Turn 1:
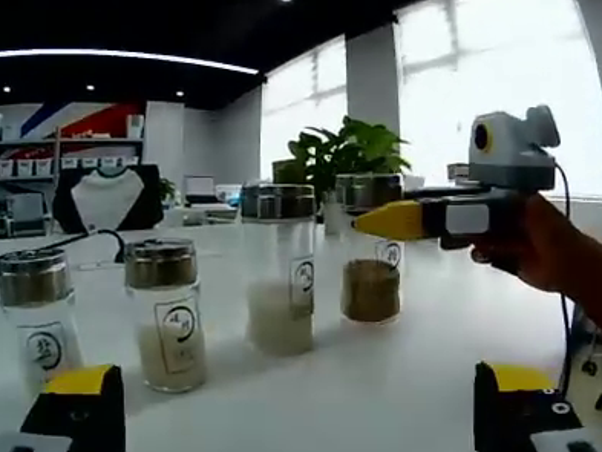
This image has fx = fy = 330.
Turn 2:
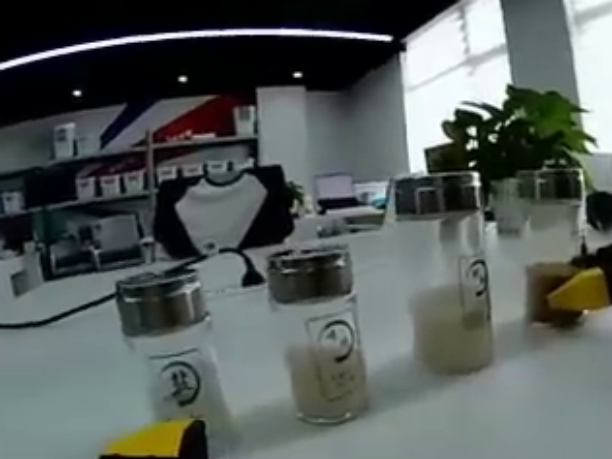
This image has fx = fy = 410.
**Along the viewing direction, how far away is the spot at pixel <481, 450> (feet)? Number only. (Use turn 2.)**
0.5

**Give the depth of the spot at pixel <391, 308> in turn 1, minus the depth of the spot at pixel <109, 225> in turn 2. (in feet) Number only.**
-13.3

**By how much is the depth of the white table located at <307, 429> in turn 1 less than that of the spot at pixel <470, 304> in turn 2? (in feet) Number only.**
0.3

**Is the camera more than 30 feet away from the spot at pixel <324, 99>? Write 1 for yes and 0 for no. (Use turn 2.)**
0

